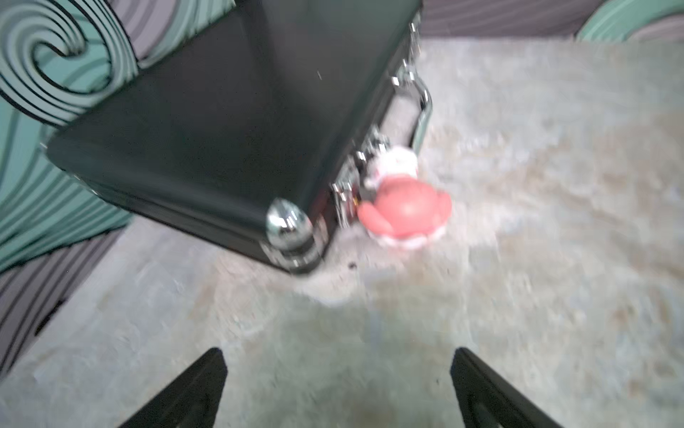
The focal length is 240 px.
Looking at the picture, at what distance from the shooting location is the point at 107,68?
22.5cm

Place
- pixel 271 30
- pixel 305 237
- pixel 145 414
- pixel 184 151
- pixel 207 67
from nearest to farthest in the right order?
pixel 145 414
pixel 305 237
pixel 184 151
pixel 207 67
pixel 271 30

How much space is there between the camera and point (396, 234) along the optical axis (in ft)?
0.476

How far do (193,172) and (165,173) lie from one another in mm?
18

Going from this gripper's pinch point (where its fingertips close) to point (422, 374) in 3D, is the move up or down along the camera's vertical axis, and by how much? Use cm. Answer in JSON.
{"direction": "down", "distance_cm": 2.5}

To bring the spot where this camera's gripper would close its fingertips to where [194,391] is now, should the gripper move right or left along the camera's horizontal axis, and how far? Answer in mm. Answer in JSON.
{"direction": "left", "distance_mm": 45}

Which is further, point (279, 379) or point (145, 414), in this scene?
point (279, 379)

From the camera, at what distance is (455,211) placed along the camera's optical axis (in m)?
0.175

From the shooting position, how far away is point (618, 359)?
0.393 ft

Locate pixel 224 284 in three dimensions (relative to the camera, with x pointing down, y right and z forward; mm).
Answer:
(42, -77, 164)

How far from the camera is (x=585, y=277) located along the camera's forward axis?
0.142m

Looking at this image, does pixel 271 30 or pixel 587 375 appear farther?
pixel 271 30

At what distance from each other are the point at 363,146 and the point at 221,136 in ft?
0.301

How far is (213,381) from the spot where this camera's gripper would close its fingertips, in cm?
4.6

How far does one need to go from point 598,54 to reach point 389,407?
0.389 meters

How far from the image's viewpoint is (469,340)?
13.1 cm

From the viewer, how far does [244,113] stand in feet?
0.525

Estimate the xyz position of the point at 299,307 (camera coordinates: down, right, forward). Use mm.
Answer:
(52, -24, 150)

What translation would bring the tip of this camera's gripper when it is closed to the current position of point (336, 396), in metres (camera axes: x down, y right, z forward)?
(0.036, -0.001, 0.029)

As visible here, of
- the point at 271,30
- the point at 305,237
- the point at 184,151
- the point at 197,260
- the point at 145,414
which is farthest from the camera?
the point at 271,30

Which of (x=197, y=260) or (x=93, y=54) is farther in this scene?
(x=93, y=54)

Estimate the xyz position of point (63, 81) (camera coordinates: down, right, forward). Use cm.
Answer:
(-10.8, -23.1, 20.1)

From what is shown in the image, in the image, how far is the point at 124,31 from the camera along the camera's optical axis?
0.231 m

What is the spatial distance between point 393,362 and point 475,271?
2.86 inches

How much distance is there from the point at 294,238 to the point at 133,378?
0.129 meters

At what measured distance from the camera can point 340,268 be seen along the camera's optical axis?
0.526 ft
